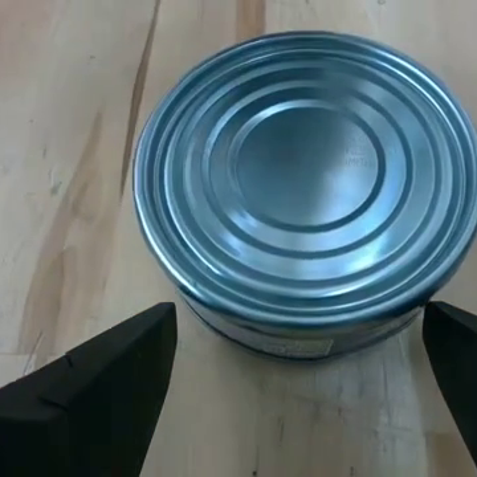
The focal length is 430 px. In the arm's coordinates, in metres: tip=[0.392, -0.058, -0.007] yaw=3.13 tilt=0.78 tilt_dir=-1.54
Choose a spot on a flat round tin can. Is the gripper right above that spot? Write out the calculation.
Flat round tin can: pixel (309, 199)
Where the gripper would land: (303, 317)
Gap right in the image ≈ 0.002 m
Gap up in the image ≈ 0.020 m
Image right, in the arm's axes = (cos(yaw), sin(yaw)) = (cos(3.13), sin(3.13)) = (-1.000, 0.012)
Image up, in the arm's axes = (-sin(yaw), cos(yaw)) = (-0.012, -1.000)
Move = gap right · image right + gap up · image up = 0.002 · (-1.000, 0.012) + 0.020 · (-0.012, -1.000) = (-0.002, -0.020) m
Goal = tip + move = (0.392, -0.058) + (-0.002, -0.020) = (0.390, -0.078) m
Distance to move = √((-0.002)² + (-0.020)²) = 0.02010 m
Lined up (within 0.02 m)? 0.02010 ≥ 0.02, so no
